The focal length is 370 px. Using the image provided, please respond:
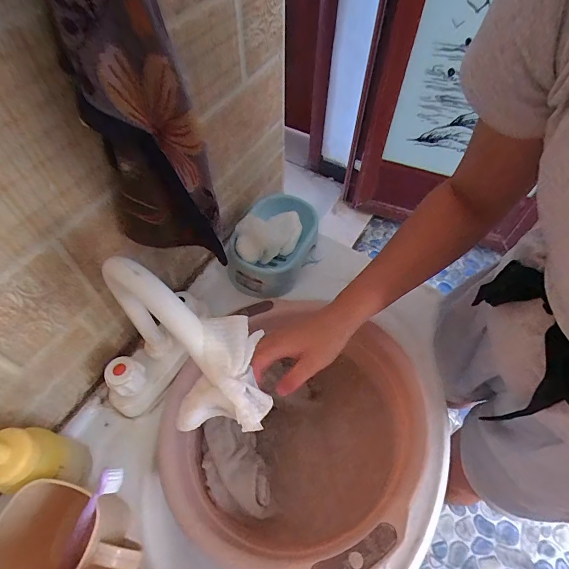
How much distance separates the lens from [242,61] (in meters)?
0.446

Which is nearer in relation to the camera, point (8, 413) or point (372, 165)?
point (8, 413)

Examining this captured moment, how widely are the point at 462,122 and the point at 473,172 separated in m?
0.990

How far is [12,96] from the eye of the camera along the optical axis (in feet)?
0.824

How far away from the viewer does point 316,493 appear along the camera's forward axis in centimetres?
43.9

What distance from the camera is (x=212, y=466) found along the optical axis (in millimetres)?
436

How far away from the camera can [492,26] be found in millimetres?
254

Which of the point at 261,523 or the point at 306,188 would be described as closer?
the point at 261,523

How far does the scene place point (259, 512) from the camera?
0.419 m

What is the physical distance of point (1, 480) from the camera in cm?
31.3

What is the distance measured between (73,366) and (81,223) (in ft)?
0.579

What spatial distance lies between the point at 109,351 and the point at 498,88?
0.482 metres

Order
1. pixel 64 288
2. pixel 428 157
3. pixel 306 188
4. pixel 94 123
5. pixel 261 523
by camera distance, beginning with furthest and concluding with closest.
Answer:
1. pixel 306 188
2. pixel 428 157
3. pixel 261 523
4. pixel 64 288
5. pixel 94 123

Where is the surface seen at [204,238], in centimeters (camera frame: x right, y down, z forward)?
(-9.4, -5.4, 43.7)

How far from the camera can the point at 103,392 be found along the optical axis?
466mm

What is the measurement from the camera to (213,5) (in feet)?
1.197

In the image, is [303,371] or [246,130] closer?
[303,371]

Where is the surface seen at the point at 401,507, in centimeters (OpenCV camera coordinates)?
(11.0, 21.0, 34.9)

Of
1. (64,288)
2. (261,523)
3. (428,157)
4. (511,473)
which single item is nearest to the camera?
(64,288)

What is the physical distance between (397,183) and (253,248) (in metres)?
1.083

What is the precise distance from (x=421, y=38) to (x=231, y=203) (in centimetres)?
89.5

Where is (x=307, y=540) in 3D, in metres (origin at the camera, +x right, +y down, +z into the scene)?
(0.025, 0.277, 0.401)

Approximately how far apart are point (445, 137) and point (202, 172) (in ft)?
3.785
